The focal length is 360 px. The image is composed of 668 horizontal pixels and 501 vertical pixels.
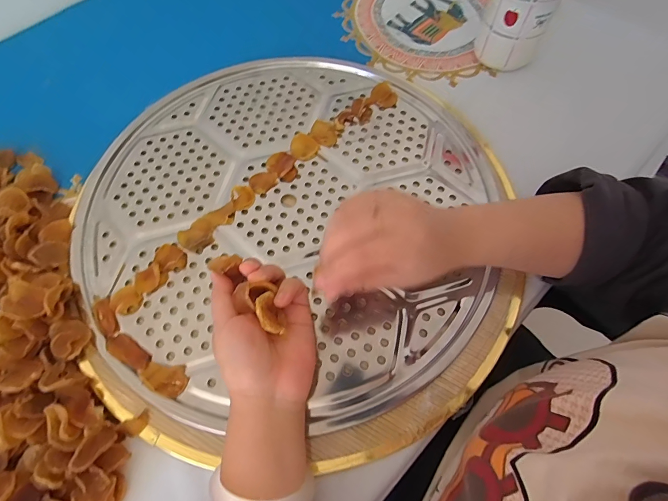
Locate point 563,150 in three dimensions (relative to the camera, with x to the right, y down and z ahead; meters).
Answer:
(0.605, -0.264, 0.937)

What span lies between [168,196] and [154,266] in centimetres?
9.1

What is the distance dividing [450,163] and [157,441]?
41.0cm

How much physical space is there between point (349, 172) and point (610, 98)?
2.511 ft

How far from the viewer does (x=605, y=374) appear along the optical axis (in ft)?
0.806

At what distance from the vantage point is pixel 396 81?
474 mm

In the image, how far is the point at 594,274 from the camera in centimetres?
32.8

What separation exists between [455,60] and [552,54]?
312mm

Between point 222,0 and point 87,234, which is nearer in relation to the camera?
point 87,234

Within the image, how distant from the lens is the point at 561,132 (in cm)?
88.3

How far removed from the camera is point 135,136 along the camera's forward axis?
44.1 cm

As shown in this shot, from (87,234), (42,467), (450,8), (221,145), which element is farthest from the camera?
(450,8)

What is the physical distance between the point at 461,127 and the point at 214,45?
0.584 metres

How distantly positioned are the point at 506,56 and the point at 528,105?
1.351 ft

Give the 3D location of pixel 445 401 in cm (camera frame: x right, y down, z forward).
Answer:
(10.0, 13.5, 31.7)

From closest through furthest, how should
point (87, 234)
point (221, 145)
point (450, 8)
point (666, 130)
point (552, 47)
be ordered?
point (87, 234) → point (221, 145) → point (450, 8) → point (552, 47) → point (666, 130)

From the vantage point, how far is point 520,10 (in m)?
0.419

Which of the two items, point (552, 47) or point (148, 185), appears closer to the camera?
point (148, 185)

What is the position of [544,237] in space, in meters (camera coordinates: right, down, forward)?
(0.182, -0.011, 0.307)

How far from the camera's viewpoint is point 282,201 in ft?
1.308

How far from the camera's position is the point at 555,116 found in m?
0.837

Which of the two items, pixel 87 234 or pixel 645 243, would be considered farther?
pixel 87 234

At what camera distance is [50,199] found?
0.406 m
